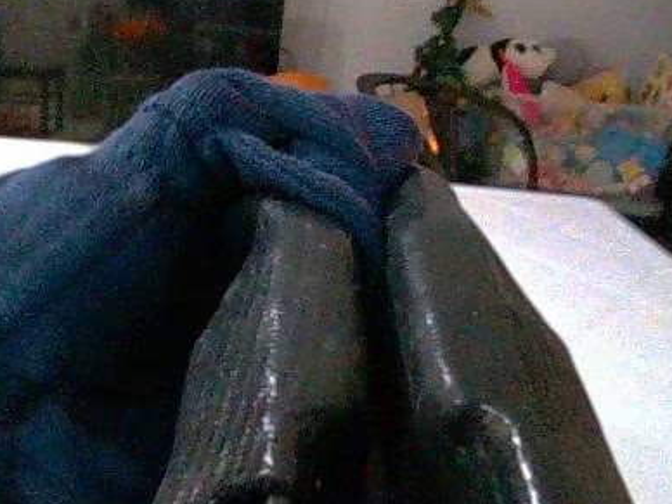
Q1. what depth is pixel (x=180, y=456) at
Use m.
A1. Around 0.062 meters.

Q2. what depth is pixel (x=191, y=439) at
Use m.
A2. Around 0.061 meters.

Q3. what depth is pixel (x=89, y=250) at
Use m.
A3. Around 0.080 meters.

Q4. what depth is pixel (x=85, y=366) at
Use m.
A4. Around 0.085 meters.

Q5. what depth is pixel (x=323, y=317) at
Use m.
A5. Around 0.064 meters.

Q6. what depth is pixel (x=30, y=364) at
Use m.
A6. Around 0.080 meters.

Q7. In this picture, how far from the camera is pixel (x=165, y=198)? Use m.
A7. The depth is 0.083 meters.

